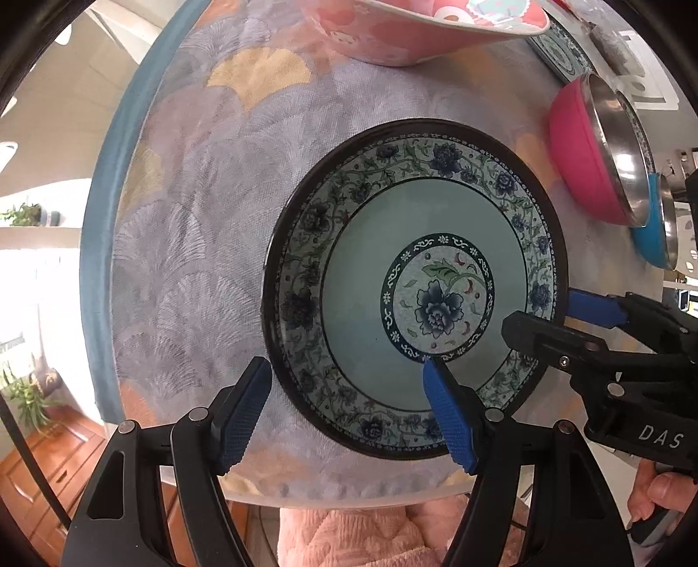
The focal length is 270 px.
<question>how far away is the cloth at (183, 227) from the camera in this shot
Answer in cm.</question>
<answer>I'd estimate 11.8 centimeters.</answer>
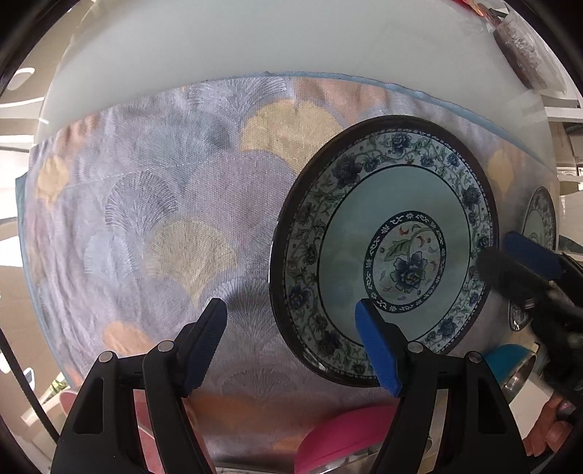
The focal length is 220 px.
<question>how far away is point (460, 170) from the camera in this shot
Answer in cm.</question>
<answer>I'd estimate 11.5 centimeters.</answer>
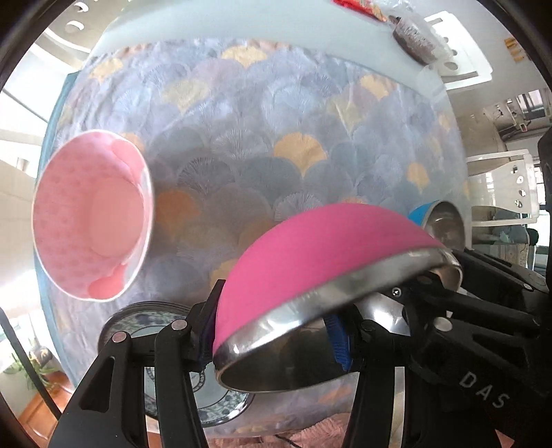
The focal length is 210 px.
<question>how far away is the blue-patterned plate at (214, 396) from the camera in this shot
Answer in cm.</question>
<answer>I'd estimate 16.7 centimeters.</answer>
